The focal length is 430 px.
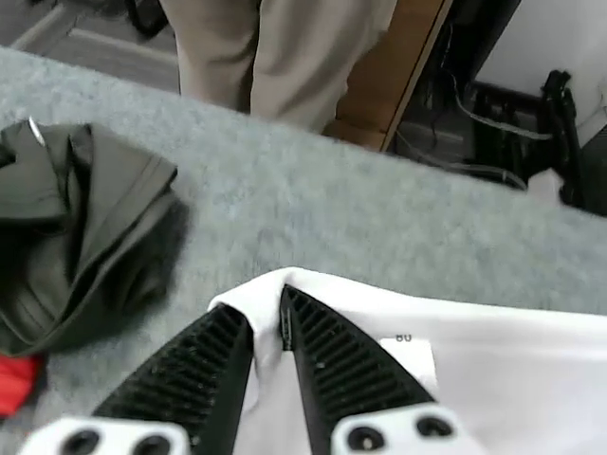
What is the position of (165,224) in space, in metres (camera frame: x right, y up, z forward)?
(-0.077, -0.001, 0.264)

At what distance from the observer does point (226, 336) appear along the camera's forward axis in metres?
0.10

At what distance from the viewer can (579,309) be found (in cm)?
25.5

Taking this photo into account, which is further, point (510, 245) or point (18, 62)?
point (18, 62)

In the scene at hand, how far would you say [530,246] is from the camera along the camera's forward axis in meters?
0.28

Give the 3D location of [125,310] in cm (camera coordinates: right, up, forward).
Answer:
(-8.9, -4.7, 23.2)

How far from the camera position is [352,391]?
0.283ft

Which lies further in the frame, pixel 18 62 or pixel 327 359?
pixel 18 62

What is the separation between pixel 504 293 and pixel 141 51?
1.21 metres

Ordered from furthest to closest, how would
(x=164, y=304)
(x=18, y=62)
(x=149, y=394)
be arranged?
(x=18, y=62), (x=164, y=304), (x=149, y=394)

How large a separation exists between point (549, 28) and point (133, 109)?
904 mm

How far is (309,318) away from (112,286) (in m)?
0.16

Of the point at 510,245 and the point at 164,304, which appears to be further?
the point at 510,245

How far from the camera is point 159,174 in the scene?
26.4 centimetres

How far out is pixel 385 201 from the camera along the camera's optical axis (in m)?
0.28

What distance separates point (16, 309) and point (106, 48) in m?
1.17

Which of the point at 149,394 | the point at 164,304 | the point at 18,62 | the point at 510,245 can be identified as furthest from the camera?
the point at 18,62

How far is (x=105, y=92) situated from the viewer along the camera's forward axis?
0.32 metres

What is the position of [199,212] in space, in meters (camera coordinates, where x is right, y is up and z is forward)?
(-0.057, 0.006, 0.267)

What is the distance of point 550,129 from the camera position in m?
0.90

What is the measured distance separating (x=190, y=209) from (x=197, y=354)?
0.18 m

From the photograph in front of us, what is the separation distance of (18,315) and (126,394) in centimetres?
16.9

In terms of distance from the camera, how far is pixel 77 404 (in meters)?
0.20
